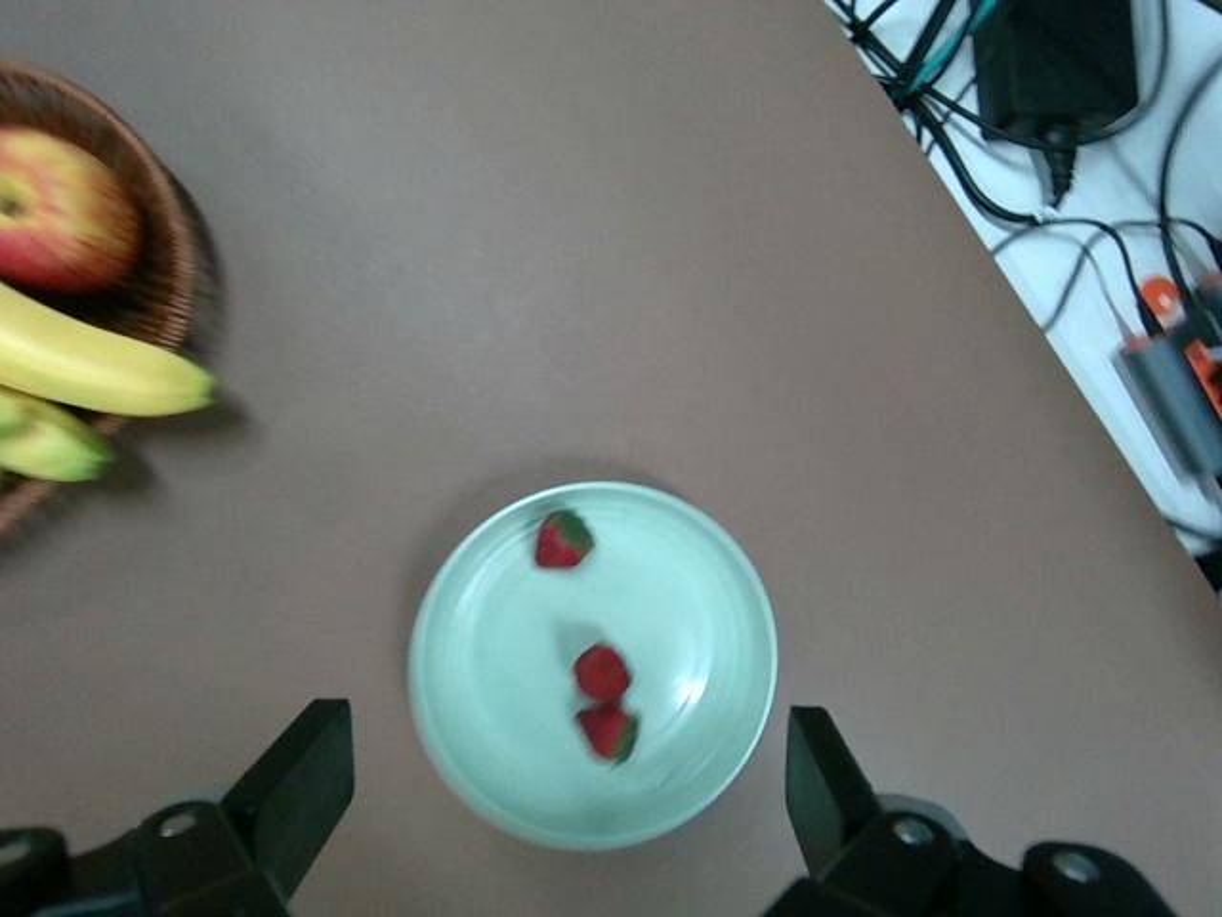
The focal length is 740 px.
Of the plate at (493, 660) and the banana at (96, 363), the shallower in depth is the banana.
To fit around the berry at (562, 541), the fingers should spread 2.9 cm.
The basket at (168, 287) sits 37.7 cm from the camera.
